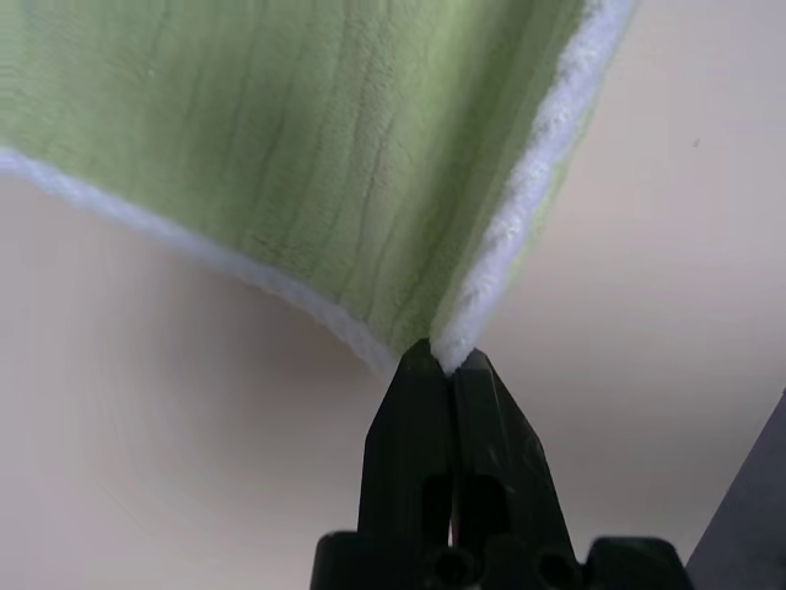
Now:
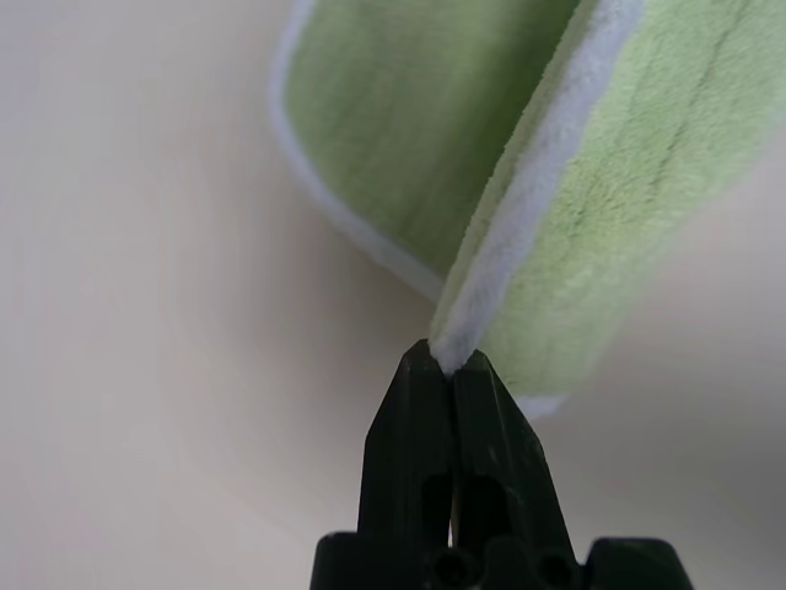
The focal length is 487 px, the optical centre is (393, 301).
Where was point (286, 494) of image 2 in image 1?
[78, 502]
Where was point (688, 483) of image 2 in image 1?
hidden
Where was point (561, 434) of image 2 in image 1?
[334, 358]
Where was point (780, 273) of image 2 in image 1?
hidden
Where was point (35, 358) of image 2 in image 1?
out of view
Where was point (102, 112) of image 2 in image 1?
out of view
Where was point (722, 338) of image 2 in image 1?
hidden
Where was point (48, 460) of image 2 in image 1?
out of view
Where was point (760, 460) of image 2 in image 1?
[520, 334]
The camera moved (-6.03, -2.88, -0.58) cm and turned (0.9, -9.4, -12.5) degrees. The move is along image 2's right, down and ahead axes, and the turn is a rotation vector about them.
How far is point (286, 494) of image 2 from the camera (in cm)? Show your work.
Same point in image 1: (78, 502)
Lens distortion: small
Corrected for the turn = (78, 502) rotated by (-0.9, 9.4, 12.5) degrees = (147, 434)
Disparity in x = 147 - 286 = -139 px
Pixels from centre = 147 - 393 = -246 px
Depth = (focal length · move right - pixels from centre · move ahead) / disparity = (487 · (-6.03) - (-246) · (-0.58)) / (-139) = (-2936.61 - 142.68) / (-139) = -3079.29 / (-139) = 22.2 cm
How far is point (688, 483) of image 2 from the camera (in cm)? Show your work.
Same point in image 1: hidden, so can't triangulate
Depth by eye ≈ 17.8 cm
